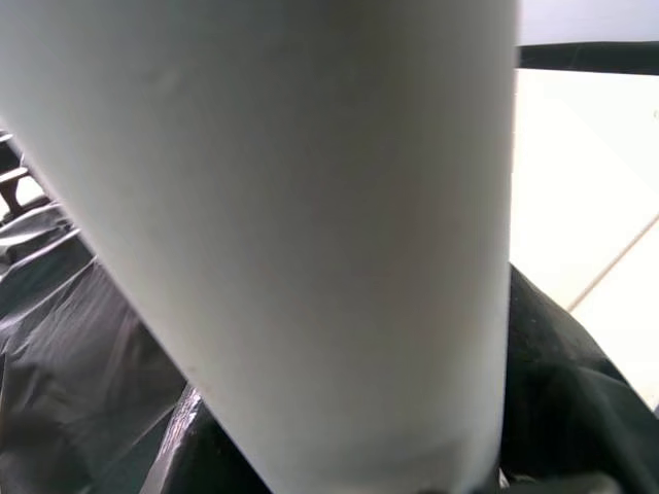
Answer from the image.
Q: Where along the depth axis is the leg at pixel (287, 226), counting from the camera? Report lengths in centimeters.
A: Approximately 4.3 cm.
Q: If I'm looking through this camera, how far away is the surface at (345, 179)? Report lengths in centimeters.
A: About 4.1 cm.
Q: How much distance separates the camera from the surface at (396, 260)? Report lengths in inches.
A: Somewhere near 1.8 in.
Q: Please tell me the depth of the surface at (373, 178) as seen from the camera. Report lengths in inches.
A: 1.6 in from the camera.
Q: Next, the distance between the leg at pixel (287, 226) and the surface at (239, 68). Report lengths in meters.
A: Just about 0.015 m.
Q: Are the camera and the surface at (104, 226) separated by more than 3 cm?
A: yes
